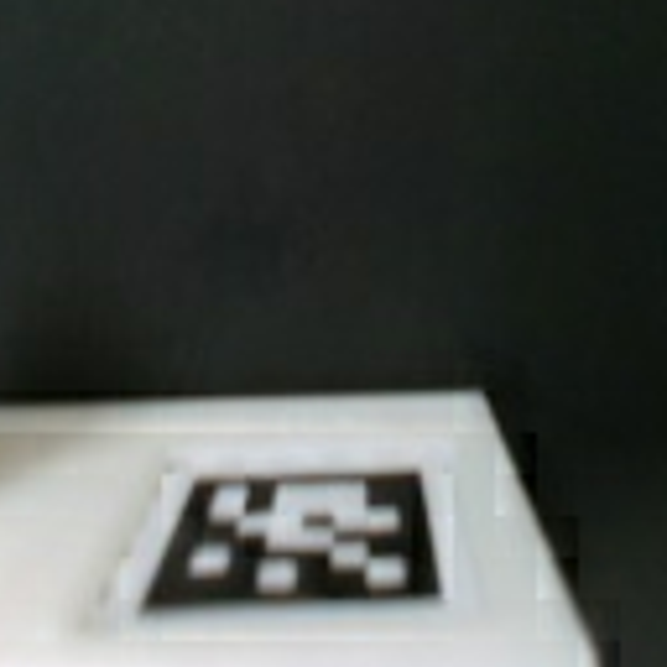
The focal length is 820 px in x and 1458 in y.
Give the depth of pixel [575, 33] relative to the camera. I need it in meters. 0.086 meters.
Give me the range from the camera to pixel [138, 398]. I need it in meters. 0.093 meters.
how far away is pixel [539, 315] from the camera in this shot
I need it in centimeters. 8.9 centimeters.
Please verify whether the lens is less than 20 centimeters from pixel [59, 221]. Yes.
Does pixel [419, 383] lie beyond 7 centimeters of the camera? Yes.
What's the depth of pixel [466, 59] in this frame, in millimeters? 87 millimeters.
